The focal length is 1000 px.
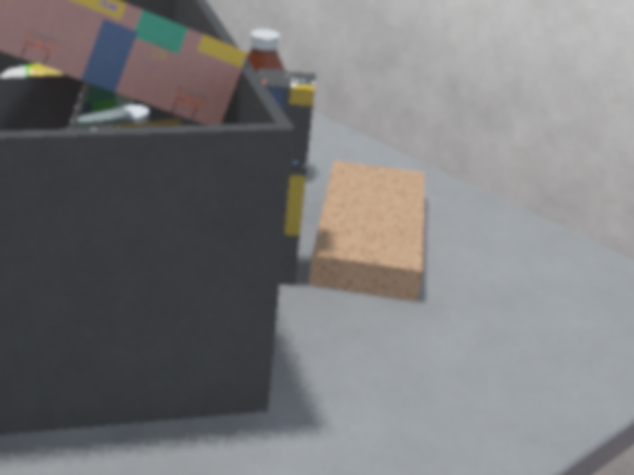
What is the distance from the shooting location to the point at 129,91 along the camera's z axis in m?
0.679

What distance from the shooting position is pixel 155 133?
0.596 m

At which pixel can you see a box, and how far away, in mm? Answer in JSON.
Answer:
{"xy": [372, 233], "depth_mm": 911}

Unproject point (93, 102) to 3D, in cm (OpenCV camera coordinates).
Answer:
(-19.4, -11.7, 84.7)

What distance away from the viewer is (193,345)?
2.232 feet

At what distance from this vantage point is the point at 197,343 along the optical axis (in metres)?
0.681

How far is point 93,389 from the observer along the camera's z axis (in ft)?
2.215

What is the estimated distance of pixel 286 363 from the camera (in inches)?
30.69

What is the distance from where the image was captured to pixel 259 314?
68.4cm

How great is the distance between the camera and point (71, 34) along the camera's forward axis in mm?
650

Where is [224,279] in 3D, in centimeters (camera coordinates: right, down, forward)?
(-6.2, 2.8, 66.1)
